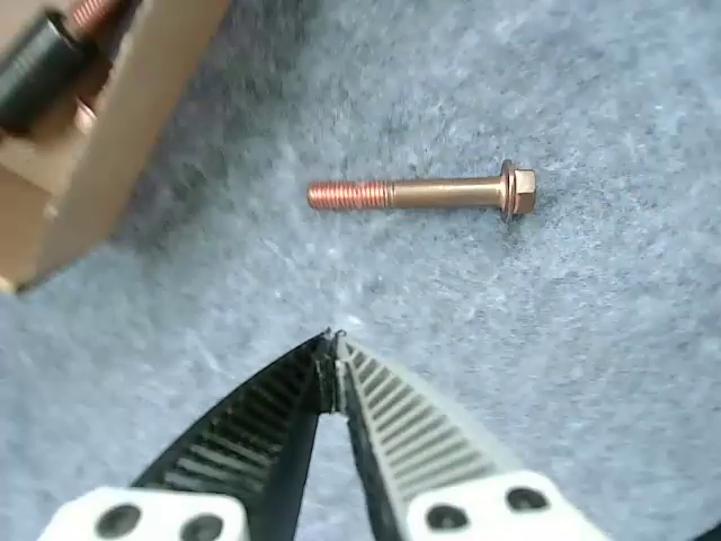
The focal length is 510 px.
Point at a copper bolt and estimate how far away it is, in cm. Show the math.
Position in the image: (424, 193)
Endpoints: (308, 188), (535, 188)
Span in pixels = 535 - 308 = 227 px
True span ~ 7.5 cm
Distance = focal length * true span / span in pixels = 510 * 7.5 / 227 = 16.9 cm
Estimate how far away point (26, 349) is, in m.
0.212
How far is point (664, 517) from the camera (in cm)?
22.5
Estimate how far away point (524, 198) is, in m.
0.163
